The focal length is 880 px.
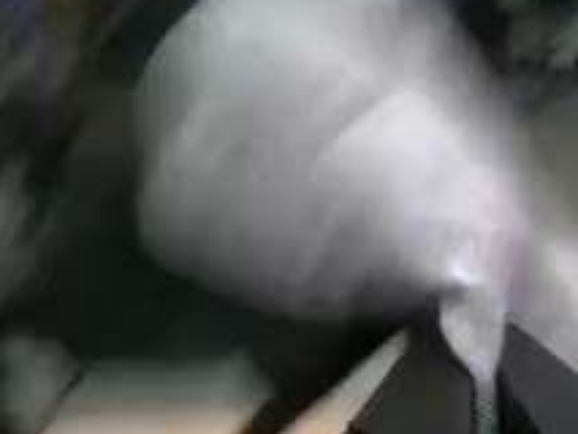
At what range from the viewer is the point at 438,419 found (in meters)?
0.077

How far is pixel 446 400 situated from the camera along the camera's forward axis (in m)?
0.081

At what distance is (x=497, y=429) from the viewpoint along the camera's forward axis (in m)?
0.086

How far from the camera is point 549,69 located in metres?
5.548

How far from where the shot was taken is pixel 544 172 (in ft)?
15.324
